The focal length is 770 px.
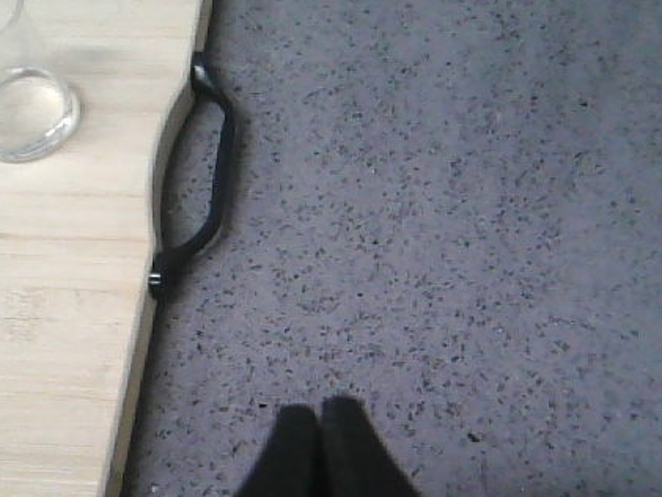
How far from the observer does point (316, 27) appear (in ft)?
1.163

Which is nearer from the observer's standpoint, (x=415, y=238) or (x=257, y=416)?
(x=257, y=416)

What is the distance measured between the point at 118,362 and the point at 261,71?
0.149 metres

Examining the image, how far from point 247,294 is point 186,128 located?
3.35 inches

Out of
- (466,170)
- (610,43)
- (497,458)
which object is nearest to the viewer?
(497,458)

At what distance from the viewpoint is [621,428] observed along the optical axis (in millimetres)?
259

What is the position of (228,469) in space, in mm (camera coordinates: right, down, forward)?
(-34, 74, 259)

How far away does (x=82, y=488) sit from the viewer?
0.240 meters

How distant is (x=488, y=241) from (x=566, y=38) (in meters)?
0.111

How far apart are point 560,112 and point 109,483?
226mm

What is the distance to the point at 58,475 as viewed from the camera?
0.243 m

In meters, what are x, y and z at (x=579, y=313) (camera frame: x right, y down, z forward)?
(0.090, 0.024, 0.280)

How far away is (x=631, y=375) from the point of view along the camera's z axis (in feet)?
0.879

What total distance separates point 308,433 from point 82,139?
0.779 ft

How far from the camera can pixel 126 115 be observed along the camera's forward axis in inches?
12.27

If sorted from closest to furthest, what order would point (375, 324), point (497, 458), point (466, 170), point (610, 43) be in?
1. point (497, 458)
2. point (375, 324)
3. point (466, 170)
4. point (610, 43)

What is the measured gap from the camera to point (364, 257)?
0.295m

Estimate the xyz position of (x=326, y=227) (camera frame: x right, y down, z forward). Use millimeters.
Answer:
(-2, -8, 303)

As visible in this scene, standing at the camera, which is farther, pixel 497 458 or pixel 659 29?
pixel 659 29

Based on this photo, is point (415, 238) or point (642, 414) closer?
point (642, 414)

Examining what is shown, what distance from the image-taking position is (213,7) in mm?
364

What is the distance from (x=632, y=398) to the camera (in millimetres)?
264

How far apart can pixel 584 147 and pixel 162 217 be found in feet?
0.567
